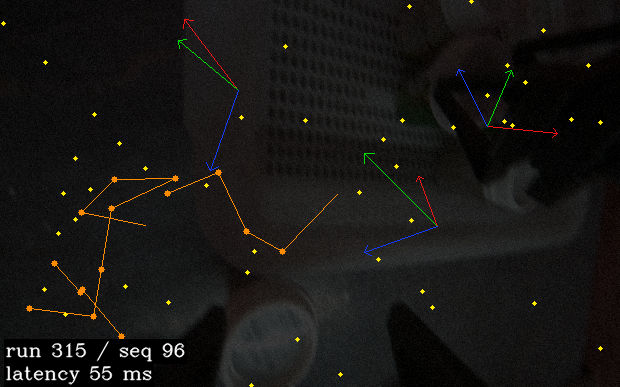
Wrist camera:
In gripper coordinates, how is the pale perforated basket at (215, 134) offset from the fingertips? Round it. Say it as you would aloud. left four centimetres, up seven centimetres, forward three centimetres
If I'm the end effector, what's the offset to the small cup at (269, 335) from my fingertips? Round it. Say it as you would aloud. left three centimetres, down six centimetres, forward three centimetres
